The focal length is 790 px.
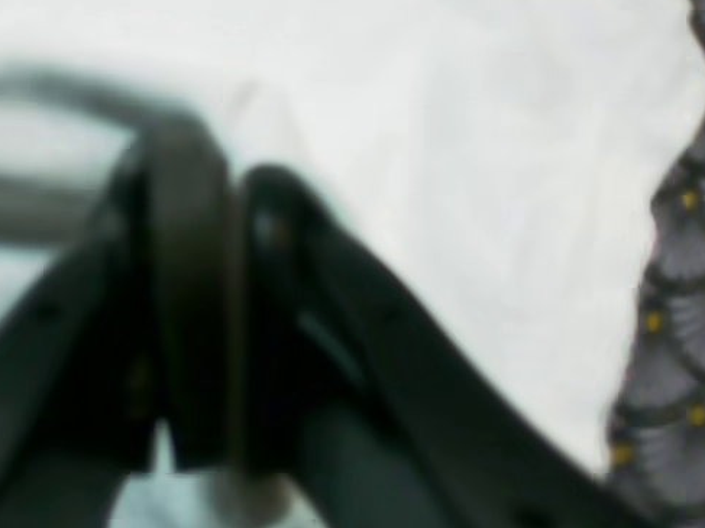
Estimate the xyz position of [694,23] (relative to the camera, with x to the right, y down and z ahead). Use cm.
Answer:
(10.6, -7.6, 27.0)

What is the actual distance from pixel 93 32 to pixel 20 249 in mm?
64

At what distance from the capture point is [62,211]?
0.558 ft

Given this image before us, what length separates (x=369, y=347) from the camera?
0.080m

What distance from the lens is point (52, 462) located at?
0.070 metres

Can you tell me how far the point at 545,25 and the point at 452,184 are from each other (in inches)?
2.39

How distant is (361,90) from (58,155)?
89mm

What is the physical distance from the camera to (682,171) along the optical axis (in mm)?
258

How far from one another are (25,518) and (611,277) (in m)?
0.202

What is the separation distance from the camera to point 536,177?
236 millimetres

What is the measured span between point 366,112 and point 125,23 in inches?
2.74

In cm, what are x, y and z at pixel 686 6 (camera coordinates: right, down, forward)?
(10.3, -8.1, 26.9)

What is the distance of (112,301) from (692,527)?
0.674ft

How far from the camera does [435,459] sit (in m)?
0.067

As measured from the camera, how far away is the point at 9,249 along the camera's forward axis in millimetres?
168

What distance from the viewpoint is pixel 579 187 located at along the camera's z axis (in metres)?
0.240

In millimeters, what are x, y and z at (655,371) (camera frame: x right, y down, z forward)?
(84, 30, 242)

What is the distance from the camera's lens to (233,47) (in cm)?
21.1
